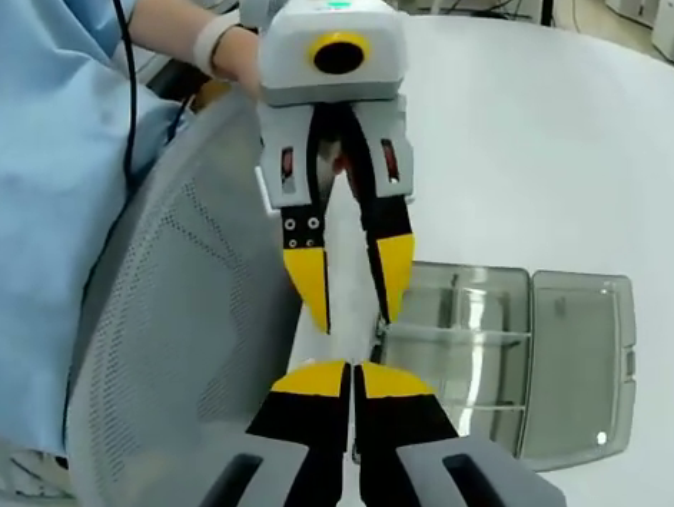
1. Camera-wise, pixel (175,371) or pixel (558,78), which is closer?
Pixel (175,371)
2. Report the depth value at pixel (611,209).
Roughly 238 mm
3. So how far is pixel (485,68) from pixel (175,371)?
Roughly 584 mm
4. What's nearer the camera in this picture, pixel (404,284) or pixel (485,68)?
Pixel (404,284)
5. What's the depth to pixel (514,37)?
Roughly 415 mm
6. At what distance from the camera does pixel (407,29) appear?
Roughly 491 mm
